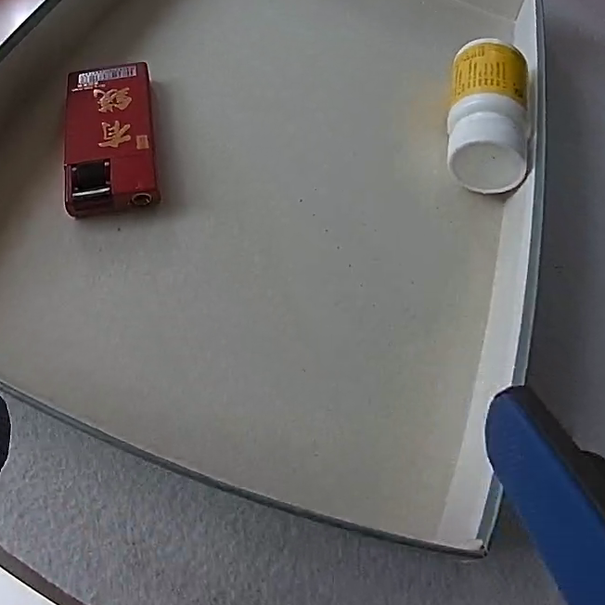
grip width for the red box at (109,105): 33 millimetres
the yellow label at (490,67) camera distance: 210 millimetres
